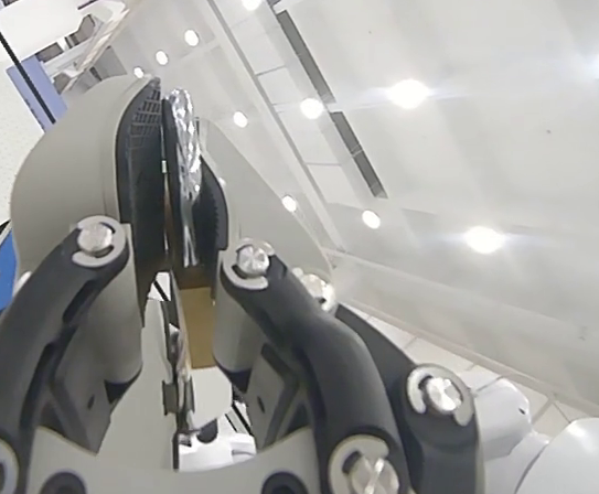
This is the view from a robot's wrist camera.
camera to pixel column 522, row 28 distance pls
In m, please. -> Somewhere near 3.73 m.
Range to pixel column 452, row 23, in m? -> Roughly 4.17 m from the viewpoint.
Depth-wise, which is further back, pixel column 273, row 461 or pixel column 507, row 289? -> Pixel column 507, row 289 is farther.
Please give distance of pixel column 436, row 2 from pixel column 507, row 289. In m, please. -> I get 3.22 m.
Tell me how far into the scene pixel column 70, row 337 sits, measured from the camera. In m, please. -> It's roughly 0.10 m from the lens.
Camera distance of pixel column 436, row 2, in m? -> About 4.13 m from the camera.
what is distance between pixel column 70, row 337 and pixel column 335, row 443
In m, please. -> Looks like 0.05 m.
